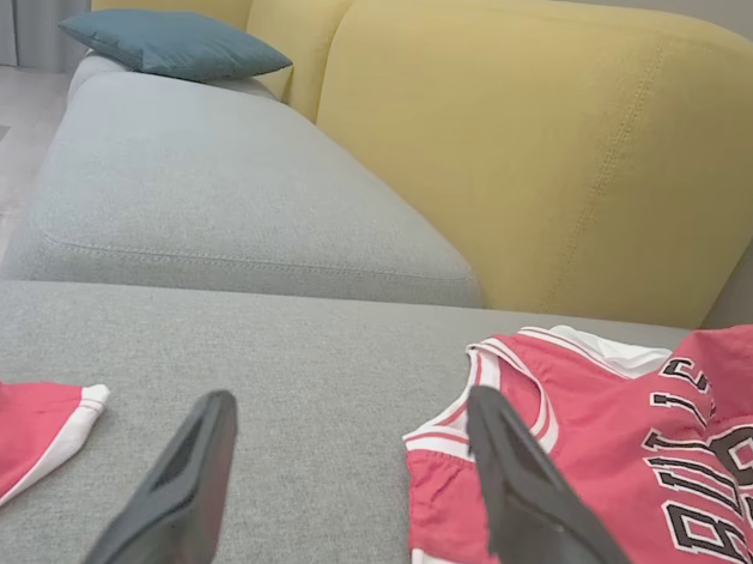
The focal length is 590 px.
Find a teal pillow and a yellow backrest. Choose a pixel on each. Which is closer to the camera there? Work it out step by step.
Teal pillow: at (174, 43), depth ≈ 149.8 cm
Yellow backrest: at (563, 140), depth ≈ 69.0 cm
Depths: 69.0 < 149.8
Closer: yellow backrest
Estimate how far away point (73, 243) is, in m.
0.575
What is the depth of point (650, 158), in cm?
64.4
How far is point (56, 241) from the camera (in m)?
0.575
